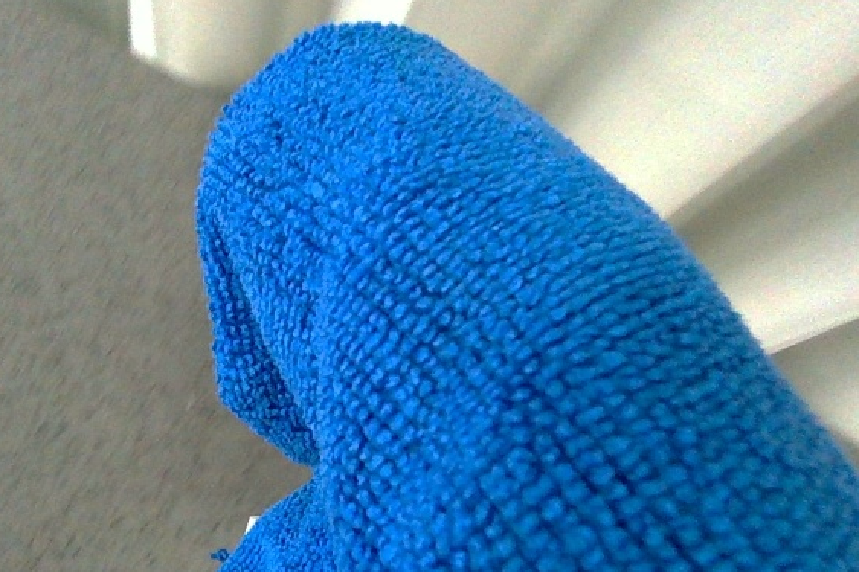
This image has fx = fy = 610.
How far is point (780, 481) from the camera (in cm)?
5.6
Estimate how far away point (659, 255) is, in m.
0.070
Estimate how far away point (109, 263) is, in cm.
37.1
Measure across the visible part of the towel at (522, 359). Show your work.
Physical span ≈ 8.2 cm
Edges: (214, 359), (768, 359)
Span in pixels = 768 − 214 = 554 px
